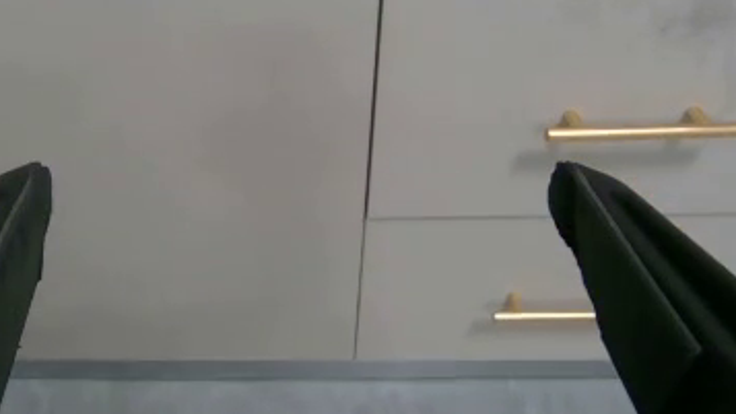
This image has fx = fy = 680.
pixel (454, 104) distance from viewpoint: 515 millimetres.
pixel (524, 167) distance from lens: 567 millimetres.
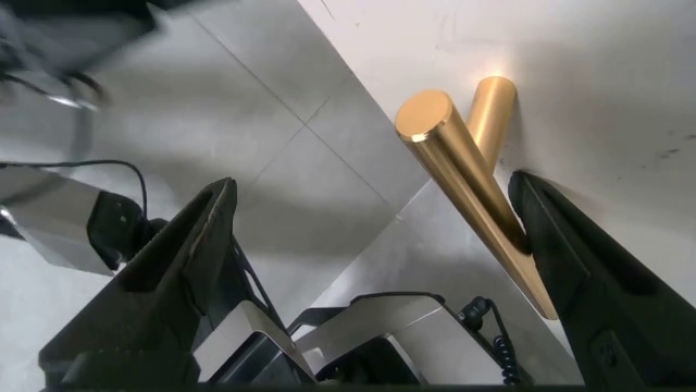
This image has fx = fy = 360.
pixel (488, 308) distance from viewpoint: 649 millimetres.
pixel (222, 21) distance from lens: 520 millimetres.
